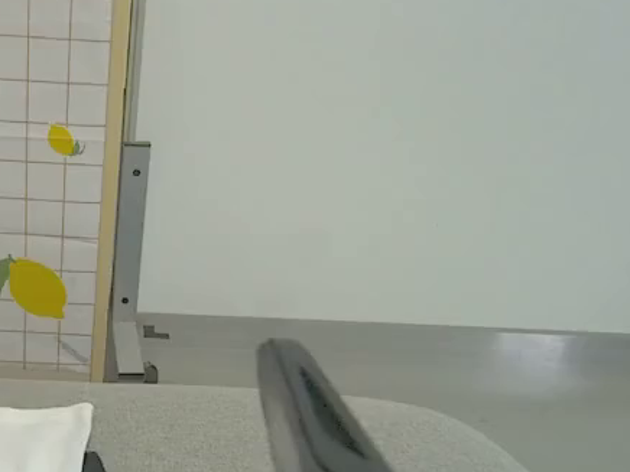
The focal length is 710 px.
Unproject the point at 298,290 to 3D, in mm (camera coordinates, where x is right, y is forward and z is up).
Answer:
(-29, 1225, -93)

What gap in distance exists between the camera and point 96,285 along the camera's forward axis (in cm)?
94.6

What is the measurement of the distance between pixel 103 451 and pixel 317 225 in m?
0.803

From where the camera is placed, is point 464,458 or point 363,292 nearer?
point 464,458

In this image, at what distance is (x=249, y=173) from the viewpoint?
1.125 metres

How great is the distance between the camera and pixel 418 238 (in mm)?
1246

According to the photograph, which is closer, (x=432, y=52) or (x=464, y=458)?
(x=464, y=458)

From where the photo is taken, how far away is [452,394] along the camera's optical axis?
1288mm

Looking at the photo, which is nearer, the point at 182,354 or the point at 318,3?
the point at 318,3

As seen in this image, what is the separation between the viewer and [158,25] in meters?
1.002

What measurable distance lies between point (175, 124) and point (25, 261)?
0.309 meters

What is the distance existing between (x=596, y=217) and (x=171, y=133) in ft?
2.280

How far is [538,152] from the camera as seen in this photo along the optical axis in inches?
48.87

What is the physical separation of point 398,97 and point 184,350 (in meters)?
0.528

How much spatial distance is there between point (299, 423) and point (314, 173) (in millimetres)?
1069

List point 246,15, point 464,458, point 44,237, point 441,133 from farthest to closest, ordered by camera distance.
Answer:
point 441,133
point 246,15
point 44,237
point 464,458

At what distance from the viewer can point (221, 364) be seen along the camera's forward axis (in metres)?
1.208

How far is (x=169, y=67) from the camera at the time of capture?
1.029 metres

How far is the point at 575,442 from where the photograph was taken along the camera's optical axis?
122.5 centimetres

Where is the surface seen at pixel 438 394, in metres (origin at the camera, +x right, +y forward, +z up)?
(0.195, 1.272, -0.265)

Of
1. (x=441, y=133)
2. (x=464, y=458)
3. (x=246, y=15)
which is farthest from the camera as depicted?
(x=441, y=133)

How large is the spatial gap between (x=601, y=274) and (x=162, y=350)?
0.737 m

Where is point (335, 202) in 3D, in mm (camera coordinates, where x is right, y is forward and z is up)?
(28, 1182, 50)
